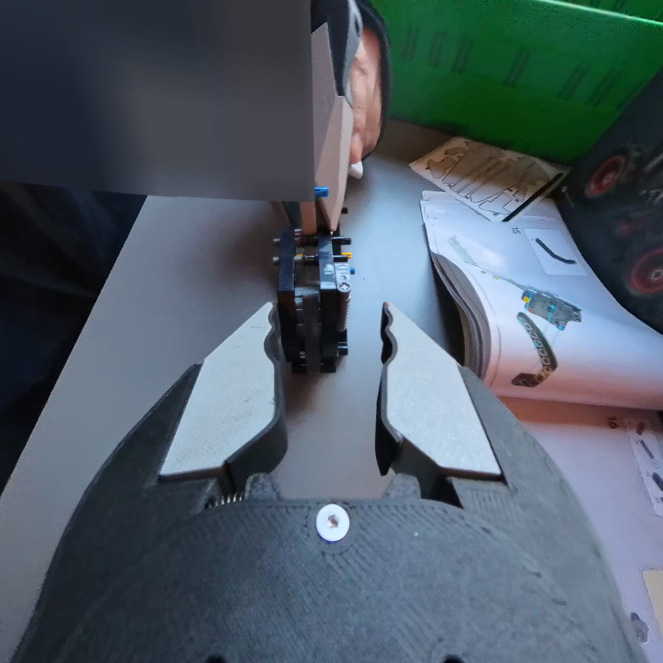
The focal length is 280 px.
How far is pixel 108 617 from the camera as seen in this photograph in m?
0.039

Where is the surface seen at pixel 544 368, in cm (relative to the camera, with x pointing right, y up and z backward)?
(11.5, -2.0, -15.0)

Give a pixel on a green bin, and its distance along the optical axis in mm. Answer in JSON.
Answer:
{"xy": [502, 71], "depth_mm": 238}

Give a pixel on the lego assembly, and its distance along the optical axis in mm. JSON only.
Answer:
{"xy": [311, 315], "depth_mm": 140}

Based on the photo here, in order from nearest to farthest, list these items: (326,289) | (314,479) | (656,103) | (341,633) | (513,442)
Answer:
(341,633)
(513,442)
(326,289)
(314,479)
(656,103)

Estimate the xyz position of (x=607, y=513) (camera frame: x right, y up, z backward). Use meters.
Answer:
(0.153, -0.101, -0.154)

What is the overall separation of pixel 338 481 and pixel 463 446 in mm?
109

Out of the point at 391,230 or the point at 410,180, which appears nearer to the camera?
the point at 391,230

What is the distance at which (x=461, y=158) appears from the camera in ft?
0.922

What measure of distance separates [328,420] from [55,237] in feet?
0.736

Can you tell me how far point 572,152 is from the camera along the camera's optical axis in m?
0.272

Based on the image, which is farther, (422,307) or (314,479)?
(422,307)

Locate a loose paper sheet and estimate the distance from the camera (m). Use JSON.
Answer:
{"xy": [477, 175], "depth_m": 0.271}

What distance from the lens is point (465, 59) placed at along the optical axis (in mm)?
239

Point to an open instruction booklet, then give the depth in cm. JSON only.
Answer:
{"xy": [538, 305], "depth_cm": 16.9}

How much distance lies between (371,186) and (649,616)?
1.061ft

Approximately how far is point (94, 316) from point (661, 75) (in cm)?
40.5

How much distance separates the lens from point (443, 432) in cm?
7.1

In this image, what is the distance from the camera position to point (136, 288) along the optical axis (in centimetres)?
20.1

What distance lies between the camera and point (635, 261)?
0.192 metres

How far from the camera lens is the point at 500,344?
0.149 m

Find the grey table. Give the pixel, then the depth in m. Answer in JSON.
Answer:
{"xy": [179, 287], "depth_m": 0.204}
